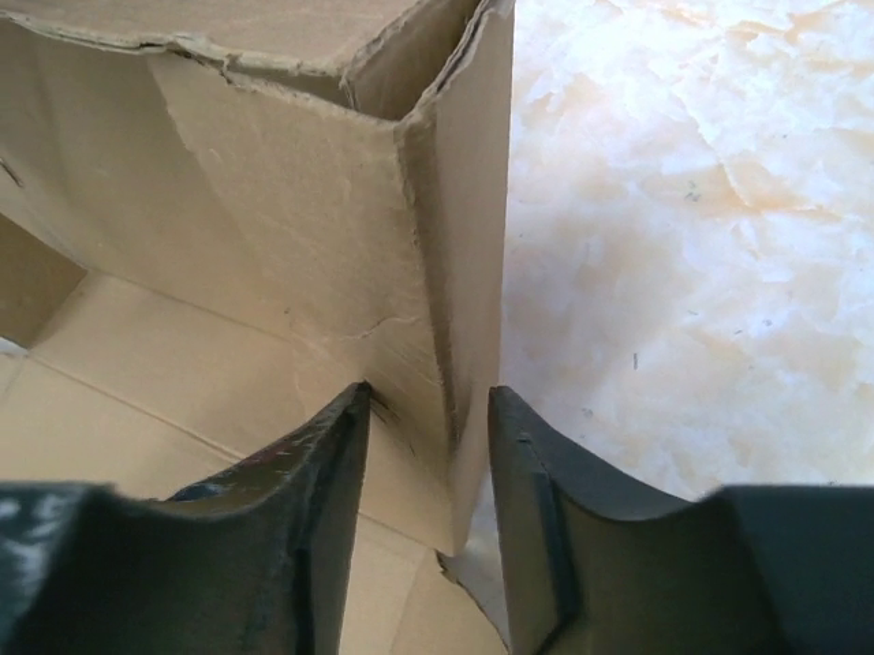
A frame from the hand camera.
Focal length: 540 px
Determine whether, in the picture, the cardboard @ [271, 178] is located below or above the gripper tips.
Above.
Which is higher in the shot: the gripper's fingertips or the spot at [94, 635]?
The gripper's fingertips.
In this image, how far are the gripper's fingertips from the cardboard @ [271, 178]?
Approximately 7 centimeters.
